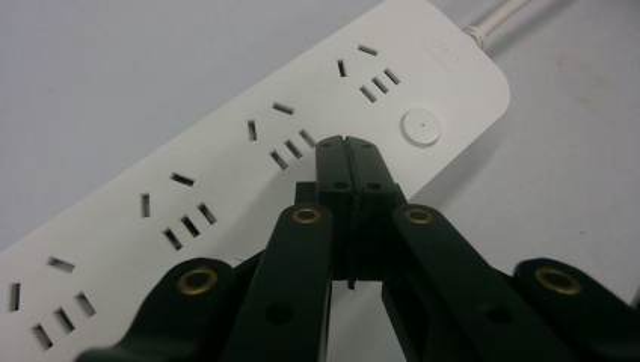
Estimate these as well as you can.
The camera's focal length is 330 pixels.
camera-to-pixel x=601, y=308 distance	5.4 cm.
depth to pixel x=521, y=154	15.9 cm.
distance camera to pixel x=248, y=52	16.1 cm.
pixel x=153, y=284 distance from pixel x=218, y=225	2.5 cm.
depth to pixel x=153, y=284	9.8 cm.
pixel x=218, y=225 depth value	10.5 cm.
